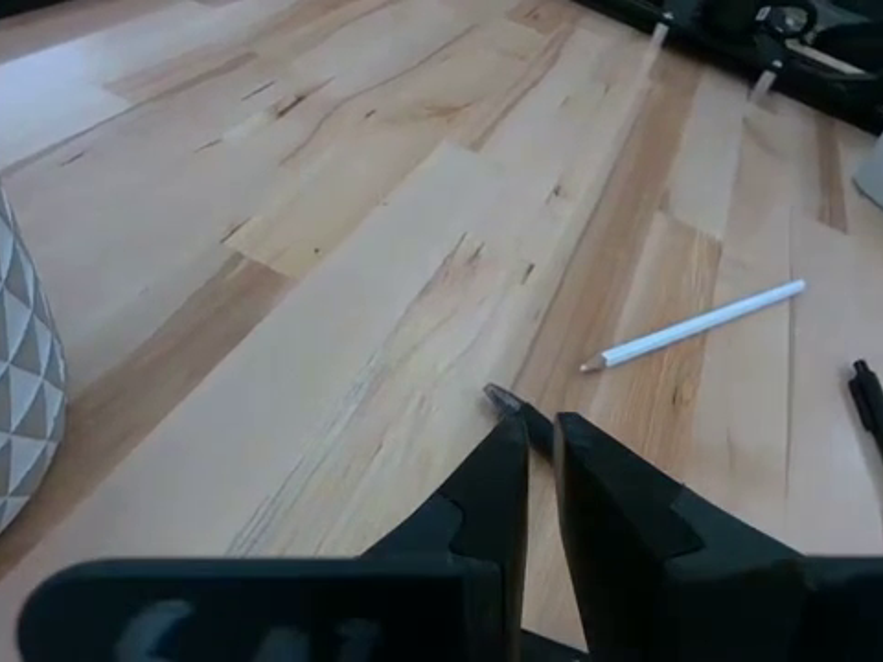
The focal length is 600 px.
With pixel x increasing to the right, is the image centre's x minus the black pen at (867, 388)'s x-coordinate negative or positive?
A) negative
B) positive
A

If you trim the photo inward from its left edge, which gets cut off first, the black pen at (867, 388) or the white pencil at (731, 311)?
A) the black pen
B) the white pencil
B

